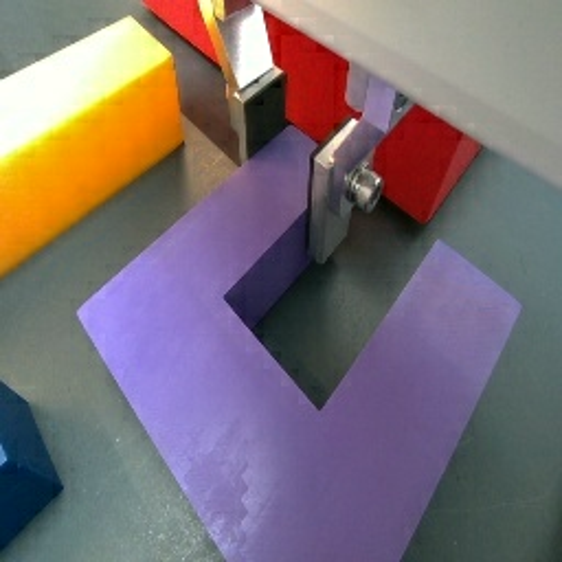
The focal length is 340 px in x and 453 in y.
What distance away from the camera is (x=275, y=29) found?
16.7cm

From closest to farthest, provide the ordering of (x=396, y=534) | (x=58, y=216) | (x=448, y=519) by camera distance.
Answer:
(x=396, y=534) < (x=448, y=519) < (x=58, y=216)

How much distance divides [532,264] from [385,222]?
6.7 centimetres

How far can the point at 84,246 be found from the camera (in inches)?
6.03

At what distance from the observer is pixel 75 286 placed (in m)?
0.144

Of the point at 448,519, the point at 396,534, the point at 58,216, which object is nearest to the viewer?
the point at 396,534

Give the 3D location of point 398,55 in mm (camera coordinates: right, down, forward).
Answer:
(23, -31, 63)

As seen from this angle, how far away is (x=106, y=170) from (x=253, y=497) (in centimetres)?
12.8

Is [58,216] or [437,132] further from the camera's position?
[58,216]

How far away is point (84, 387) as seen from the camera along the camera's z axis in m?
0.126

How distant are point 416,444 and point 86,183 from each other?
6.06 inches

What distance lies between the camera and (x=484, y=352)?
114 mm

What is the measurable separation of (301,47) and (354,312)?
9.6 centimetres

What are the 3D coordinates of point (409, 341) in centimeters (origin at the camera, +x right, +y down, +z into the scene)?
(4.5, 1.5, 11.5)

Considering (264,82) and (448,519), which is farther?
(264,82)

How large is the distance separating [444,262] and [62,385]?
0.148 meters

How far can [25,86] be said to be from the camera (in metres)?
0.142

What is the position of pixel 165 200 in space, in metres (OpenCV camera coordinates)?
(-0.053, -0.029, 0.167)

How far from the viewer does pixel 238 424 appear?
0.336 ft

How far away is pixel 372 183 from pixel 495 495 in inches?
3.54

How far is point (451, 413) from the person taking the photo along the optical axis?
10.4 centimetres

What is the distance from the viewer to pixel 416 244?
0.520ft

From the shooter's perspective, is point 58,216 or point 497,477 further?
point 58,216
